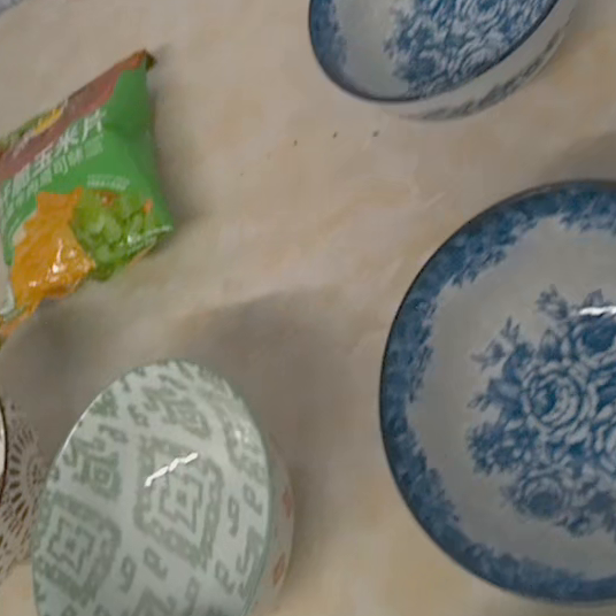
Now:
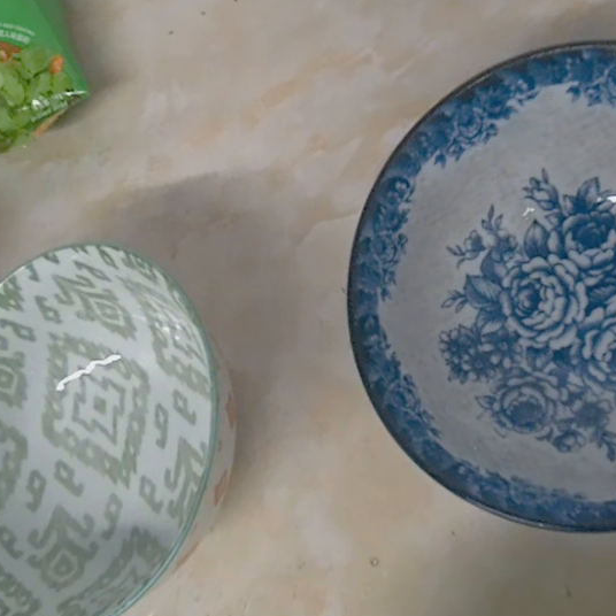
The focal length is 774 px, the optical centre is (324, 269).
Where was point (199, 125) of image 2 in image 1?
[266, 251]
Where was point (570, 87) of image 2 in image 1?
[563, 218]
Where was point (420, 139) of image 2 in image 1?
[437, 266]
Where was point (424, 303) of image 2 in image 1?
[452, 405]
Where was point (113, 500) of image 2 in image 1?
[192, 583]
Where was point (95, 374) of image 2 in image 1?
[178, 470]
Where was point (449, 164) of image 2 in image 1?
[466, 285]
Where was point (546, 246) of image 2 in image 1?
[559, 351]
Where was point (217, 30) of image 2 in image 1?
[281, 169]
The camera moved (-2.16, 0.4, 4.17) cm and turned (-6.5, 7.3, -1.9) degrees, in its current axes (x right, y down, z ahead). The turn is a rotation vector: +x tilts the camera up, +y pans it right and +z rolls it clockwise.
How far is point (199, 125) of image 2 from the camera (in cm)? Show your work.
Same point in image 1: (266, 251)
Lens distortion: small, but non-square pixels can throw off triangulation
Estimated depth ≈ 31.9 cm
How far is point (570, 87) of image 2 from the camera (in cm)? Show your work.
Same point in image 1: (563, 218)
Lens distortion: small, but non-square pixels can throw off triangulation
Estimated depth ≈ 21.7 cm
